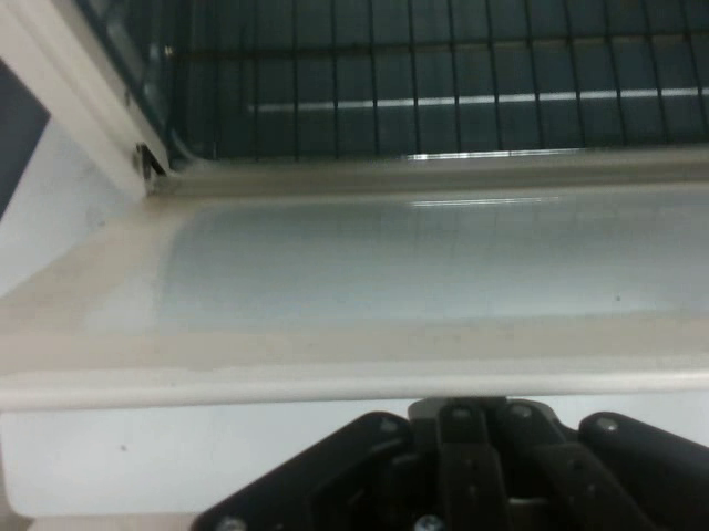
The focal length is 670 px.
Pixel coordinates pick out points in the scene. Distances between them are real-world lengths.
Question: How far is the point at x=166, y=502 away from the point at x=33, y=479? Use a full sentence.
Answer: The distance from the point at x=166, y=502 to the point at x=33, y=479 is 7.7 cm.

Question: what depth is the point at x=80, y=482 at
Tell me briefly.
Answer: The point at x=80, y=482 sits 38.3 cm from the camera.

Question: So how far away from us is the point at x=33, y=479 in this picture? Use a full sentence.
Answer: The point at x=33, y=479 appears at a camera distance of 38.4 cm.

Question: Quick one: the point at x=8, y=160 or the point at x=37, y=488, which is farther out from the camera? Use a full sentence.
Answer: As for the point at x=37, y=488 and the point at x=8, y=160, the farther away is the point at x=8, y=160.

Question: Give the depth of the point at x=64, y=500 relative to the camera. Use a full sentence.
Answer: From the lens, the point at x=64, y=500 is about 38.3 cm away.

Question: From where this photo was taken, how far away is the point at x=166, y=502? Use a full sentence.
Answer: Relative to the camera, the point at x=166, y=502 sits at a depth of 38.1 cm.

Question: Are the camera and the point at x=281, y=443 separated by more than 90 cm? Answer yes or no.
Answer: No.

